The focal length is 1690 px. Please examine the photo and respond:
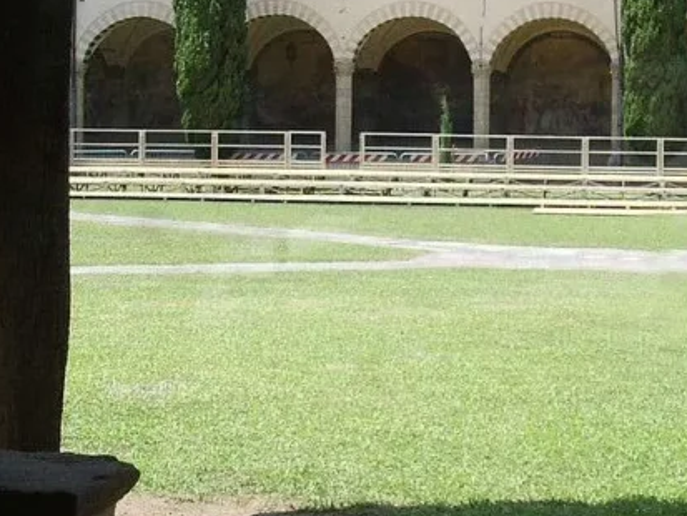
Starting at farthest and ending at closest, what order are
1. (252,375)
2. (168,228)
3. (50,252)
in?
(168,228)
(252,375)
(50,252)

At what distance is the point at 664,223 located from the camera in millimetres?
25012

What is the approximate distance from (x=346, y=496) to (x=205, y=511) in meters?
0.64

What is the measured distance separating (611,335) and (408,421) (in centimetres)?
373

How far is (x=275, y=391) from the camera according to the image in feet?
33.6

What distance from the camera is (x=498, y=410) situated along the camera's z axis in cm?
955

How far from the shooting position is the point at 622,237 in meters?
22.2

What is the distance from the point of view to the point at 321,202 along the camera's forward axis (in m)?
29.4

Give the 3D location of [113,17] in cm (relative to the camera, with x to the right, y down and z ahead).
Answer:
(-468, -492, 3486)

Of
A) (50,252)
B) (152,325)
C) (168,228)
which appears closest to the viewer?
(50,252)

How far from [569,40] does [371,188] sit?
7.07 m

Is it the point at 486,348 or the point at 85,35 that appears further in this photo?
the point at 85,35

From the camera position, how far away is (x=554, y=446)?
338 inches

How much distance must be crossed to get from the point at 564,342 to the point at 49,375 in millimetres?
7019

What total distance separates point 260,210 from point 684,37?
9709mm

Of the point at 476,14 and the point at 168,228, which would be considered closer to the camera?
the point at 168,228

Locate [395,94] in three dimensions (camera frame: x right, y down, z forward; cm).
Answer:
(110, -351, 3617)

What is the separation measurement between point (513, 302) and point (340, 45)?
20.2 metres

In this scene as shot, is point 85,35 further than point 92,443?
Yes

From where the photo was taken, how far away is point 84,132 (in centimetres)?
3541

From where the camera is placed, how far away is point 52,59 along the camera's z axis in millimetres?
5536

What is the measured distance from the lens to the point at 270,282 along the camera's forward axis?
643 inches

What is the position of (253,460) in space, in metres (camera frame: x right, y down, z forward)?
(-0.43, 0.98, 8.31)
